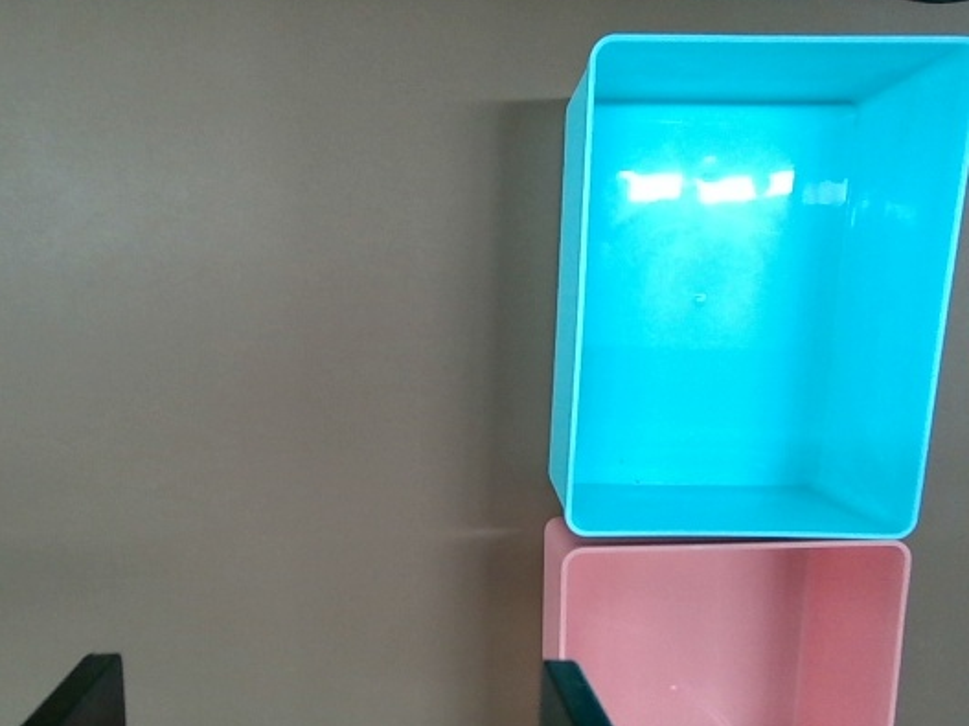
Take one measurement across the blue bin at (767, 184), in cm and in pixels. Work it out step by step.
Real size ≈ 31.8 cm
Opposite edges: (747, 535), (771, 38)
Size in the image = √((771 - 747)² + (535 - 38)²) = 498 px
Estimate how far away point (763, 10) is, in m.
0.52
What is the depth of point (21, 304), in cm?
56.1
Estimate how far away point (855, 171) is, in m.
0.53
